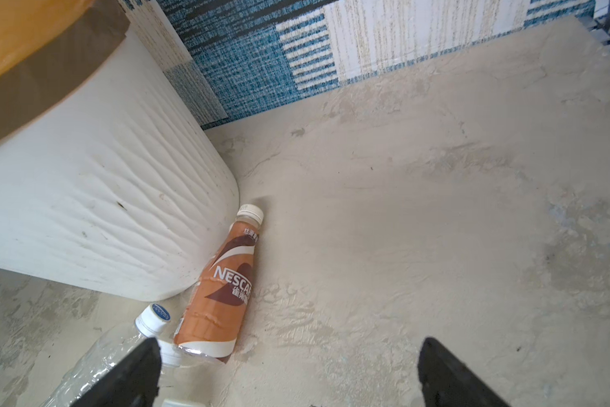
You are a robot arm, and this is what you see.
Pushing the brown-label bottle at column 209, row 327 from its right side in the image, would it travel toward the edge or the middle of the photo? the edge
Where would you grab the white ribbed bin at column 97, row 203, its right or left side, to pull it out toward the nearest side edge of the image? left
If this photo were printed on thin paper and viewed from the printed side, on which side would the brown-label bottle at column 209, row 327 be: right or left? left
